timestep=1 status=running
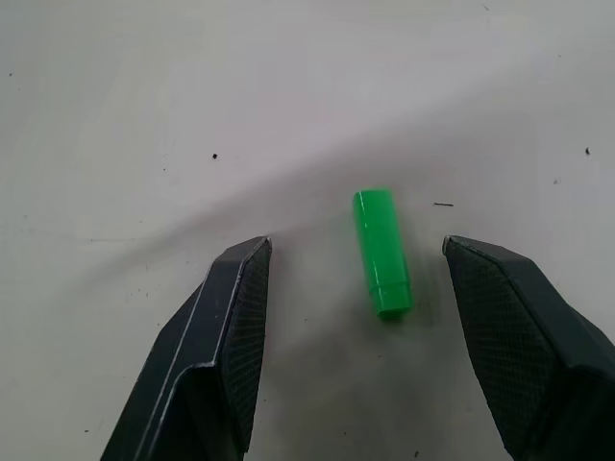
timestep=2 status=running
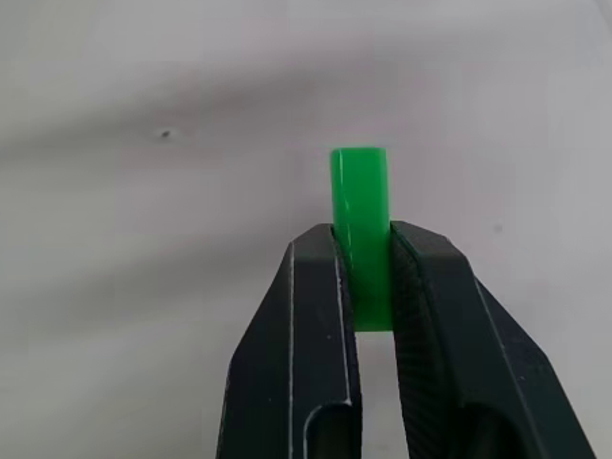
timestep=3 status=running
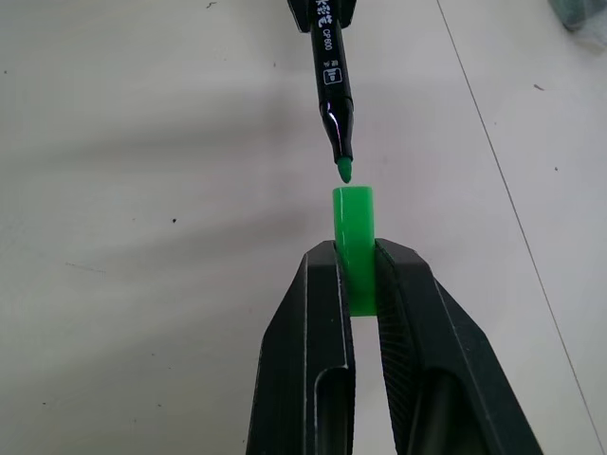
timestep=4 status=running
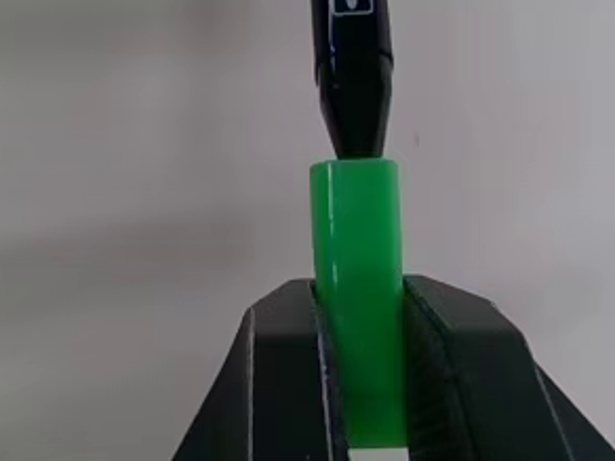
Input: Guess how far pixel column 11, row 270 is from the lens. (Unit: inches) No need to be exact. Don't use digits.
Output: six inches
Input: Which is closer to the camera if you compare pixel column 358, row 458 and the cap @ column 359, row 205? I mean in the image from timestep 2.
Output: pixel column 358, row 458
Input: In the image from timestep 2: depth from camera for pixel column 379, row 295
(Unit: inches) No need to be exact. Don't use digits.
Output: four inches
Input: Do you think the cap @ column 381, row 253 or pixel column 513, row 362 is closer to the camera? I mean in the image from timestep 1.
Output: pixel column 513, row 362
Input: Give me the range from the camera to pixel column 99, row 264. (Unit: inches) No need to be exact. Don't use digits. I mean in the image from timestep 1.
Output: four inches
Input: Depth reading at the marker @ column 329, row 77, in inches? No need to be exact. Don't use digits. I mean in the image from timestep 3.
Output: five inches
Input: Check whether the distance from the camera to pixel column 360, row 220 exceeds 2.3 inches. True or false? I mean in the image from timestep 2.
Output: true
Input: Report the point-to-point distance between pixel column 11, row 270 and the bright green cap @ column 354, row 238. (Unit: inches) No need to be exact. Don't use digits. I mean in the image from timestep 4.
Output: three inches
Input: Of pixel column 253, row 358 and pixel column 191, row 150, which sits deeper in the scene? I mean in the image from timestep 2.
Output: pixel column 191, row 150
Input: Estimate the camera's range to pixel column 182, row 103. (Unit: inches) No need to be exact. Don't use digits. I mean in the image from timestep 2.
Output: seven inches
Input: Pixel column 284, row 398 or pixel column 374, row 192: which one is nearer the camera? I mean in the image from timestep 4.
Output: pixel column 284, row 398
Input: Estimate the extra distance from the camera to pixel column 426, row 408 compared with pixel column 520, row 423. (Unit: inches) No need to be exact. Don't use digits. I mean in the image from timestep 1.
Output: one inch
